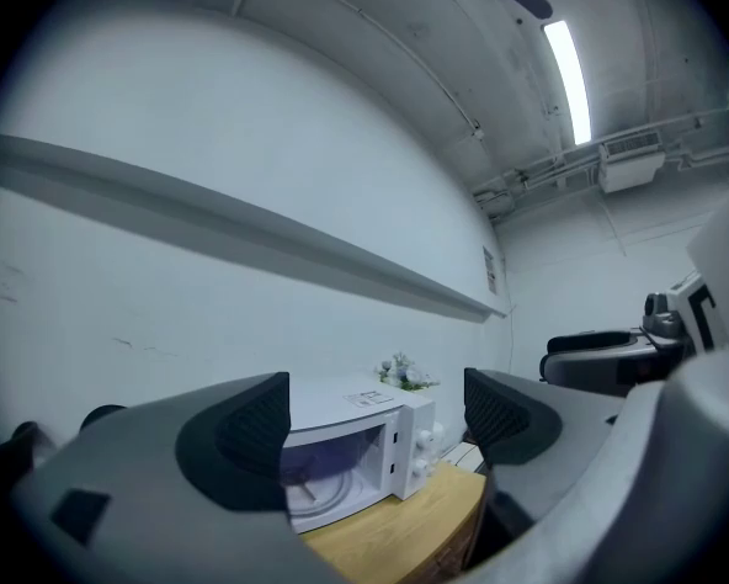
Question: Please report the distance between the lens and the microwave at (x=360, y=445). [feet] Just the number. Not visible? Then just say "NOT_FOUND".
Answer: 1.2

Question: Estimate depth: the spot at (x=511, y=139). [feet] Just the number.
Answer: 4.7

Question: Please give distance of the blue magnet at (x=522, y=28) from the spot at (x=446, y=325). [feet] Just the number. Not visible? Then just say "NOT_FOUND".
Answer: NOT_FOUND

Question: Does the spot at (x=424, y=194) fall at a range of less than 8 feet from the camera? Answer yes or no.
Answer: yes

